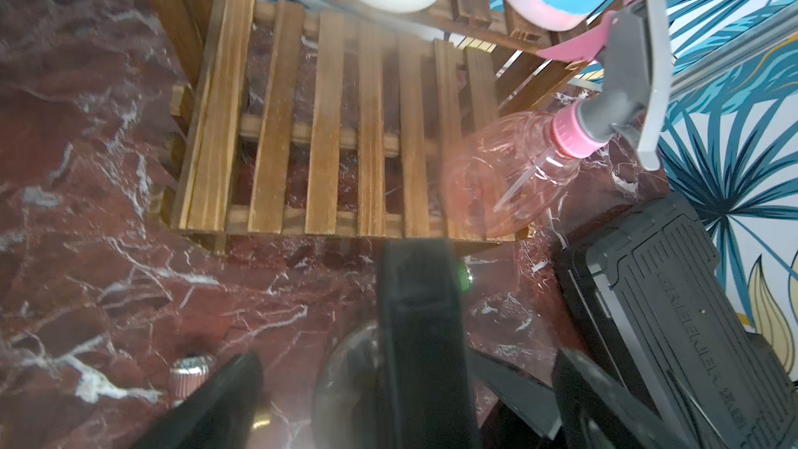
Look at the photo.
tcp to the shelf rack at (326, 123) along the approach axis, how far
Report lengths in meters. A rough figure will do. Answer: Approximately 0.21 m
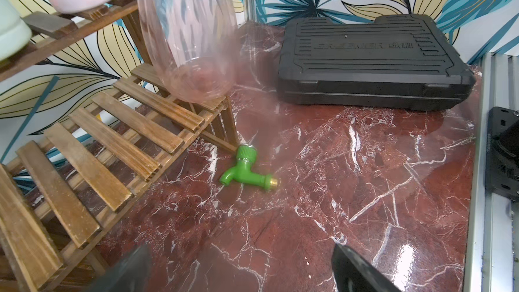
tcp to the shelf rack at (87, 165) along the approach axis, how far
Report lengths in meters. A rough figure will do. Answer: Approximately 0.15 m
